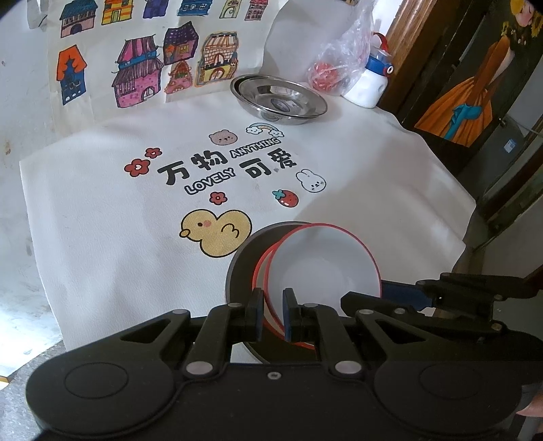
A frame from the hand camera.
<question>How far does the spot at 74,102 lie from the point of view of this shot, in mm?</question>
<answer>Maybe 224 mm.</answer>
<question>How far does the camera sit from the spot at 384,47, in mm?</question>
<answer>Looks like 448 mm.</answer>
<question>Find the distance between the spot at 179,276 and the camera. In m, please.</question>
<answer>Its depth is about 0.207 m.</answer>
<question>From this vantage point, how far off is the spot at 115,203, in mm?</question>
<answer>Looks like 225 mm.</answer>
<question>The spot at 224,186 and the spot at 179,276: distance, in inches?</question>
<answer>Roughly 4.6 in in a straight line.</answer>
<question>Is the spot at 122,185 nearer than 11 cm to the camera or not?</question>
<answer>No</answer>
